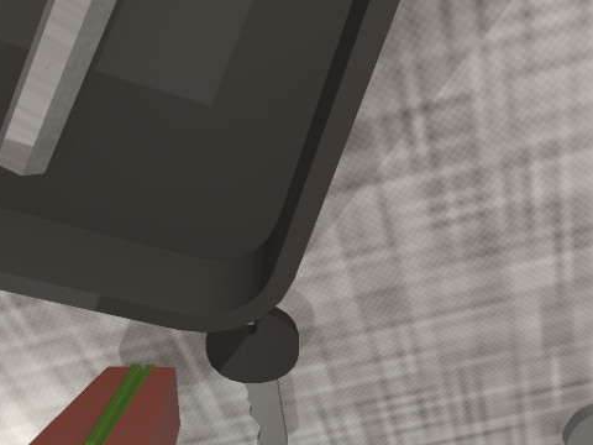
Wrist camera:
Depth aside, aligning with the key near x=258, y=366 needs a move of 3 centimeters to the right and 1 centimeter up.
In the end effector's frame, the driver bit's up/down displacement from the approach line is 7 centimeters up.
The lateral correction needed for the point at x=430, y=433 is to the right.
